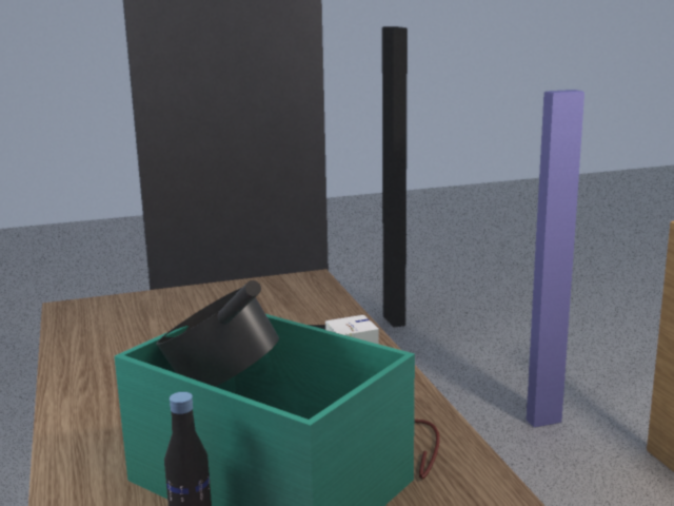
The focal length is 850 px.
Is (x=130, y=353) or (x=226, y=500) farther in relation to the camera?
(x=130, y=353)

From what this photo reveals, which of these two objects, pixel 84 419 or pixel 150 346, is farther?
pixel 84 419

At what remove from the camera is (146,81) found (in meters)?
2.30

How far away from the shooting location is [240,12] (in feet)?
7.60

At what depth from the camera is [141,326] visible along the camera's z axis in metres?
1.98

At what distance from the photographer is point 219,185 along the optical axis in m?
2.44

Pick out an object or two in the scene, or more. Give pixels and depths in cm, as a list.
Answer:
- bottle (185, 458): 114.4 cm
- pot (221, 337): 126.2 cm

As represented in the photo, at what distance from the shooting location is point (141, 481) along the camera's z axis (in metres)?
1.34

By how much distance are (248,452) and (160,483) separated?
0.22m

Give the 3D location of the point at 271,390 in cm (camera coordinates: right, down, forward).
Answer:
(-11.5, 24.0, 148.0)

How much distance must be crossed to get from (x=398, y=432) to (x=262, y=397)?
0.31 metres

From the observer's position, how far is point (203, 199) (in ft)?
8.00

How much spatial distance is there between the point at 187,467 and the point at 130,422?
0.22m

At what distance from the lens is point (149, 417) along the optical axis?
128.8 centimetres

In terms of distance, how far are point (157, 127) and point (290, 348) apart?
1126mm

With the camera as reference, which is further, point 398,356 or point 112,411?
point 112,411

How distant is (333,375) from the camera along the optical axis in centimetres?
138.3

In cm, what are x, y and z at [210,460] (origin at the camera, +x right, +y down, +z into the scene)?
(-18.4, 30.0, 122.7)
